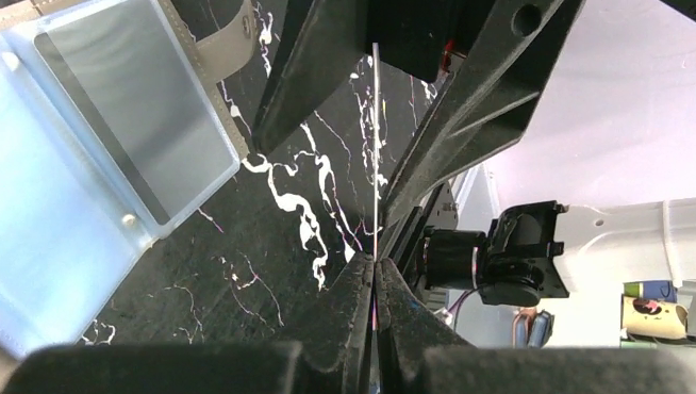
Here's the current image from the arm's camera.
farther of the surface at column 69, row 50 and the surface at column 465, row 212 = surface at column 465, row 212
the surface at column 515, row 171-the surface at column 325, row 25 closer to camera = surface at column 325, row 25
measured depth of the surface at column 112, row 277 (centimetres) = 18.7
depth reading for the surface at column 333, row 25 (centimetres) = 17.8
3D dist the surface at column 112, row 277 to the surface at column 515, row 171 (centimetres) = 64.1
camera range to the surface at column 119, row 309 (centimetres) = 20.6
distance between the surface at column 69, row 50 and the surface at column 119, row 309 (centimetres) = 10.7
